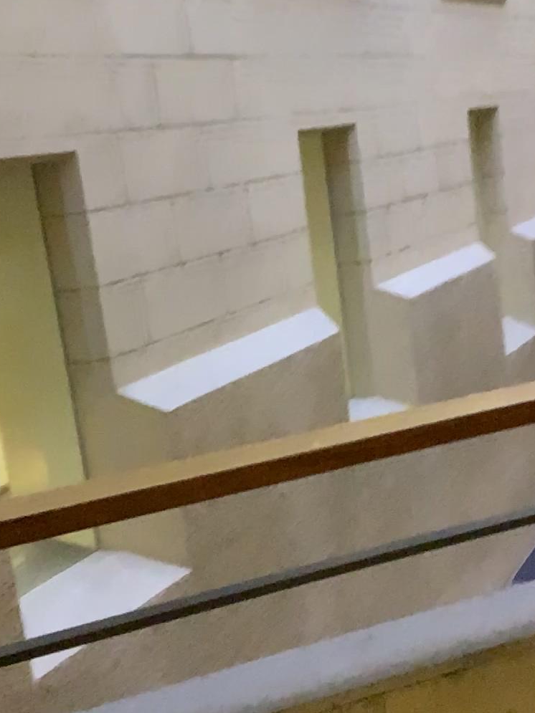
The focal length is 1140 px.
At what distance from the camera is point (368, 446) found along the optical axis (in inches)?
78.9

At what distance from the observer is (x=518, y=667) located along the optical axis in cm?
213

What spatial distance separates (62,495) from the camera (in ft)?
6.21

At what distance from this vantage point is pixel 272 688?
6.78 feet

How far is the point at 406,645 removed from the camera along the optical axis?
2165 mm

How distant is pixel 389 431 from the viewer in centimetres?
202

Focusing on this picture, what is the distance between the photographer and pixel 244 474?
1.96 m
